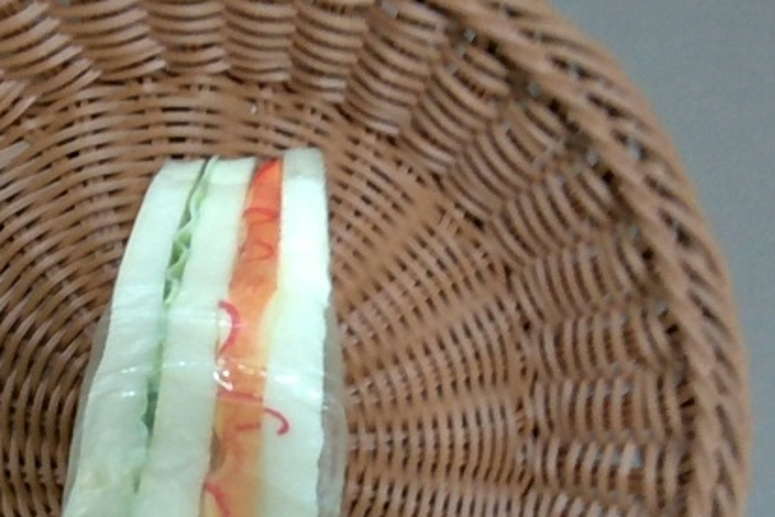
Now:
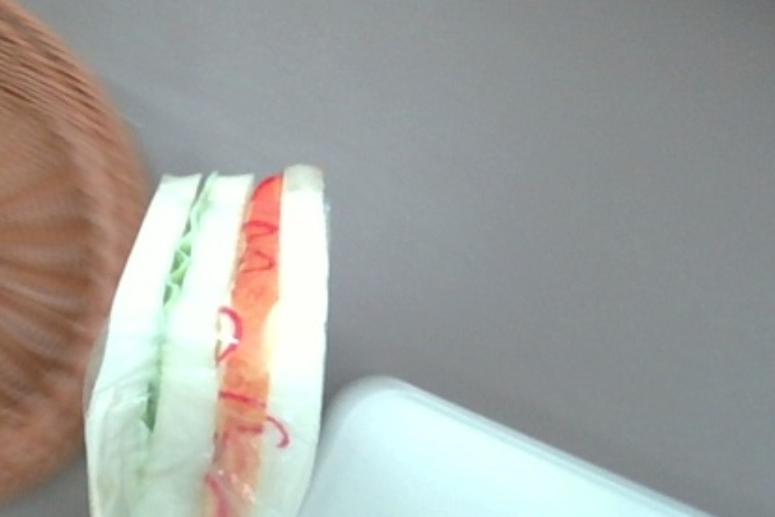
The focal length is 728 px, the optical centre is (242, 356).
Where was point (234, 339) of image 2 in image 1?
moved
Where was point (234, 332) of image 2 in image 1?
moved
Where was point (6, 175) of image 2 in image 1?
[407, 353]
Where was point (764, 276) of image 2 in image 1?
out of view
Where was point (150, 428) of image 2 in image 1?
moved
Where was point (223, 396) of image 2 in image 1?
moved
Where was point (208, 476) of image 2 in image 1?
moved
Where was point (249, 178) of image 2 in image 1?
moved
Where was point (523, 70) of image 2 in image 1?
out of view
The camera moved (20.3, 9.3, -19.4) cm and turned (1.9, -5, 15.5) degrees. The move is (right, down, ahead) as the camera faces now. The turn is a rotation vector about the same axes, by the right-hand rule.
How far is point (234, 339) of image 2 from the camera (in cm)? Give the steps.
In image 1: it moved, so can't triangulate
Estimated depth ≈ 15.4 cm
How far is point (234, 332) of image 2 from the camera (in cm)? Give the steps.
In image 1: it moved, so can't triangulate
Estimated depth ≈ 15.5 cm
